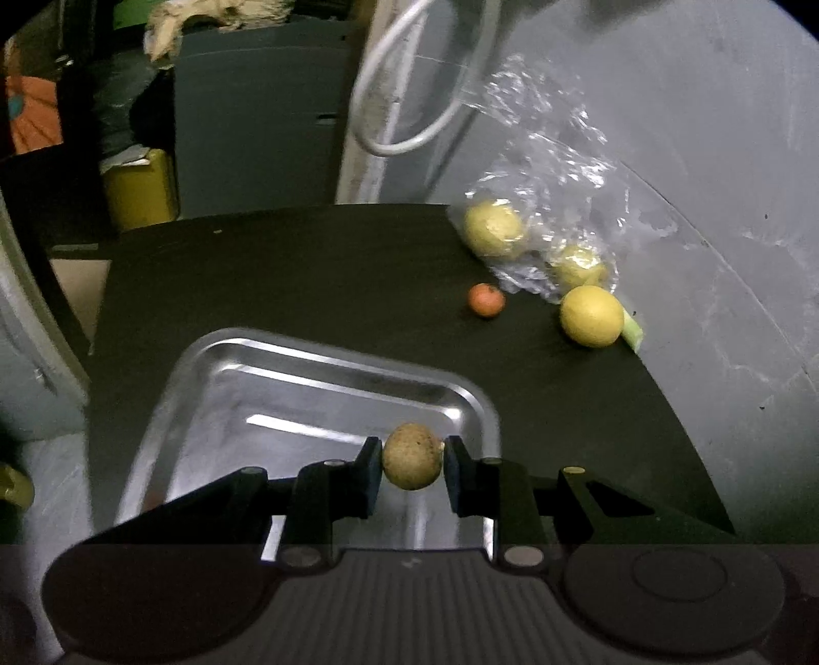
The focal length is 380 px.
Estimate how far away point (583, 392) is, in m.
0.298
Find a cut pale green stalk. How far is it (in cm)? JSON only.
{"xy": [632, 333], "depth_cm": 34.4}
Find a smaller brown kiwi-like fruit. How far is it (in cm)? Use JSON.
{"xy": [410, 458], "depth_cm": 12.6}
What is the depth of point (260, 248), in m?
0.302
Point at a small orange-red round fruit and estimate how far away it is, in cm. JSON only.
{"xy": [487, 301], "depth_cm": 30.4}
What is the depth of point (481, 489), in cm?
10.3
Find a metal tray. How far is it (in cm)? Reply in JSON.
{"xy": [249, 398], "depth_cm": 22.2}
